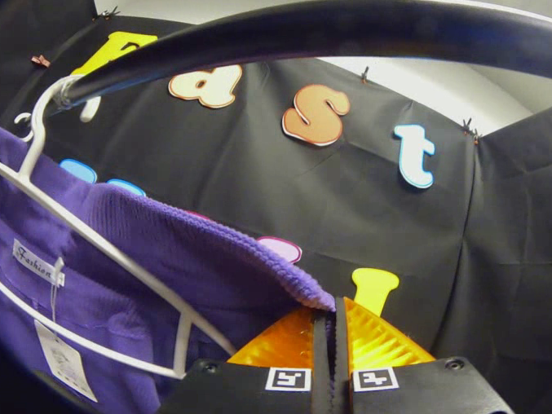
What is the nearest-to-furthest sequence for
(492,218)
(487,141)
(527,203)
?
1. (527,203)
2. (492,218)
3. (487,141)

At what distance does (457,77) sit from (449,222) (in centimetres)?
126.6

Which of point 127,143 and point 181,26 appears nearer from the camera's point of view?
point 127,143

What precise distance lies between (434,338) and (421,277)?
0.890 ft

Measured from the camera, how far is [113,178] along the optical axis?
59.7cm

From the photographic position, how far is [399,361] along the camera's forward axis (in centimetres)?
7.1

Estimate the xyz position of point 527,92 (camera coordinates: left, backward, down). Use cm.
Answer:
(-204.8, -118.7, -104.8)

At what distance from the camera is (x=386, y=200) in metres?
0.720

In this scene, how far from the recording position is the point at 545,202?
1.644 feet

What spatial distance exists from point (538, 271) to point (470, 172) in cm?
54.0

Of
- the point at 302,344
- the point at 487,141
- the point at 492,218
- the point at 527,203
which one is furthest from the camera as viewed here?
the point at 487,141

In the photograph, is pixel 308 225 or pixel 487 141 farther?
pixel 487 141

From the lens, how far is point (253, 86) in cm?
72.4

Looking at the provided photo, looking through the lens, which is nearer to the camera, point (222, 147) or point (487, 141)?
point (222, 147)

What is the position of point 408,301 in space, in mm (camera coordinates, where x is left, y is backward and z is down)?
(-379, -665, 338)

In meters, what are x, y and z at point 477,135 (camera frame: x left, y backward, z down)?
(-0.905, -0.883, -0.355)

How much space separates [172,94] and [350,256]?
0.734 metres

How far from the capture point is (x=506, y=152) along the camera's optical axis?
0.709 m

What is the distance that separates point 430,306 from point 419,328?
9.0 cm

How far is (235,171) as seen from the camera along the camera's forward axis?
66.1 cm

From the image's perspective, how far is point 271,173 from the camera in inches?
26.62

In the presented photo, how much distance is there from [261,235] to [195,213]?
0.563 ft

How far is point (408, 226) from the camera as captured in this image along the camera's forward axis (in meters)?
0.715
